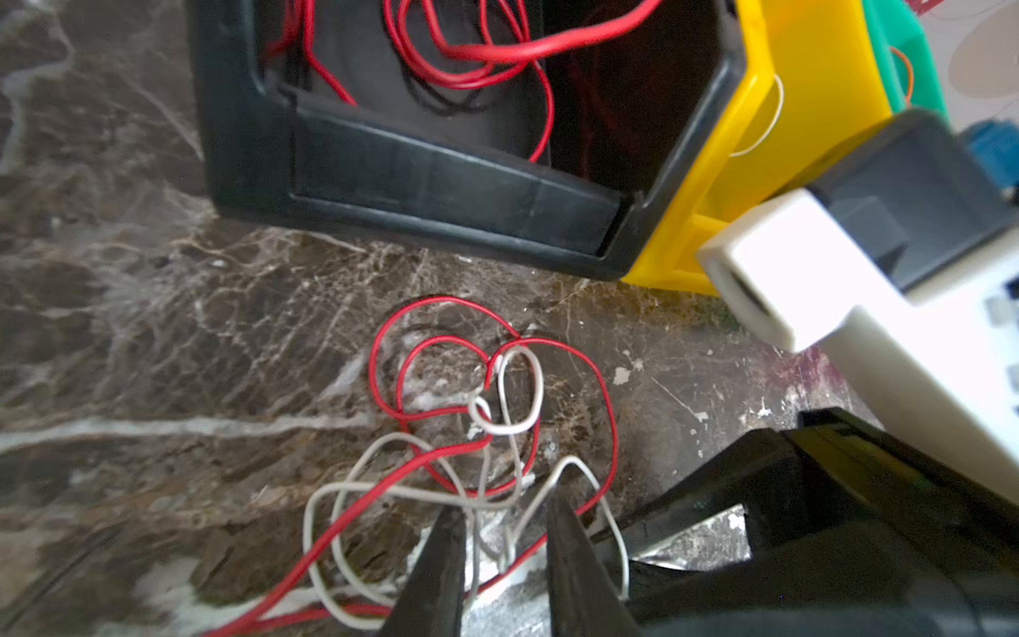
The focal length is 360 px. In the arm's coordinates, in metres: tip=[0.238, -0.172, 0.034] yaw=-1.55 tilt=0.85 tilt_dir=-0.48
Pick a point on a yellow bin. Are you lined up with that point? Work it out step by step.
Yellow bin: pixel (804, 38)
Going straight down, the gripper lands at: (466, 499)
Error right in the image ≈ 0.151 m
Error up in the image ≈ 0.197 m
Image right, in the arm's axes = (cos(yaw), sin(yaw)) = (cos(-1.55), sin(-1.55)) = (0.021, -1.000)
Image up, in the arm's axes = (-sin(yaw), cos(yaw)) = (1.000, 0.021)
Move = error right * image right + error up * image up = 0.151 * (0.021, -1.000) + 0.197 * (1.000, 0.021) = (0.200, -0.147) m
Target = tip + move = (0.238, -0.172) + (0.200, -0.147) = (0.438, -0.319) m
Distance to move = sqrt(0.200^2 + (-0.147)^2) = 0.248 m
Lined up (within 0.02 m)? 0.248 >= 0.02, so no
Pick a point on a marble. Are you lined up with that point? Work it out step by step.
Marble: pixel (189, 328)
Going straight down, the gripper lands at: (466, 499)
Error right in the image ≈ -0.079 m
Error up in the image ≈ 0.047 m
Image right, in the arm's axes = (cos(yaw), sin(yaw)) = (cos(-1.55), sin(-1.55)) = (0.021, -1.000)
Image up, in the arm's axes = (-sin(yaw), cos(yaw)) = (1.000, 0.021)
Move = error right * image right + error up * image up = -0.079 * (0.021, -1.000) + 0.047 * (1.000, 0.021) = (0.045, 0.080) m
Target = tip + move = (0.238, -0.172) + (0.045, 0.080) = (0.283, -0.092) m
Distance to move = sqrt(0.045^2 + 0.080^2) = 0.092 m
Lined up (within 0.02 m)? 0.092 >= 0.02, so no
